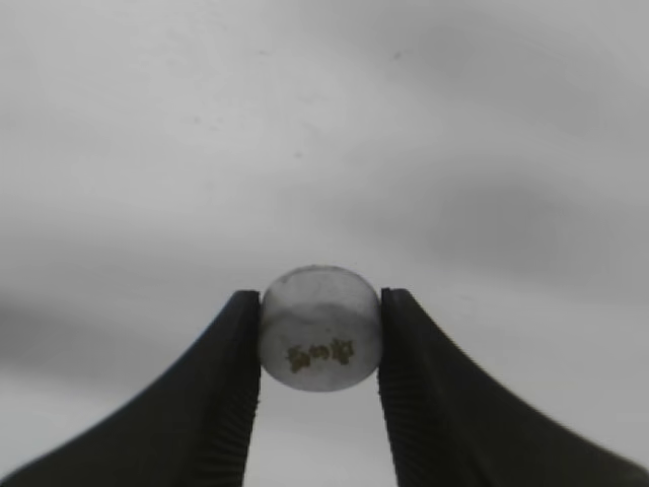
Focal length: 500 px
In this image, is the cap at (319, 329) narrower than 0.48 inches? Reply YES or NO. NO
